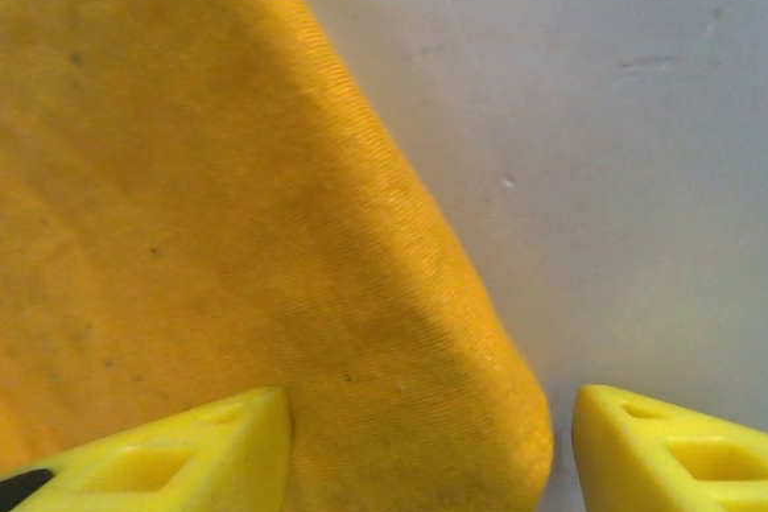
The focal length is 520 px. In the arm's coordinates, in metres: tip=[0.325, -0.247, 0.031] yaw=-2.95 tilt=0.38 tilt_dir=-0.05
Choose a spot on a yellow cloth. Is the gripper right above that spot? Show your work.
Yellow cloth: pixel (221, 230)
Going straight down, the gripper lands at: (431, 415)
Offset right in the picture: about -0.043 m
Offset up in the picture: about 0.030 m
Picture right, in the arm's axes = (cos(yaw), sin(yaw)) = (cos(-2.95), sin(-2.95)) = (-0.982, -0.190)
Picture up, in the arm's axes = (-sin(yaw), cos(yaw)) = (0.190, -0.982)
Move = offset right * picture right + offset up * picture up = -0.043 * (-0.982, -0.190) + 0.030 * (0.190, -0.982) = (0.048, -0.021) m
Target = tip + move = (0.325, -0.247) + (0.048, -0.021) = (0.373, -0.268) m
Length of the move = sqrt(0.048^2 + (-0.021)^2) = 0.052 m
Lined up (within 0.02 m)? 0.052 >= 0.02, so no
